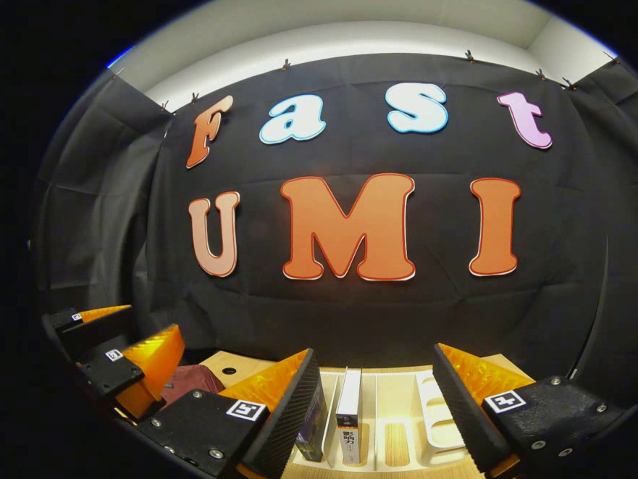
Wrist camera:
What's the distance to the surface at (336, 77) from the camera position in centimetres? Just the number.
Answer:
63.4
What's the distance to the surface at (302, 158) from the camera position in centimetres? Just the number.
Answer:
62.6
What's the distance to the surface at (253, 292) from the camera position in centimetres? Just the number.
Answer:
68.7
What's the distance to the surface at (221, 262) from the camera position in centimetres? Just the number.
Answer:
71.4
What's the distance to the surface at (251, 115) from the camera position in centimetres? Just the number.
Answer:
70.6
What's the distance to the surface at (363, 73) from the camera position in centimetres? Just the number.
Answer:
60.7
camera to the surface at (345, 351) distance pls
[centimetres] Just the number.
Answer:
65.2
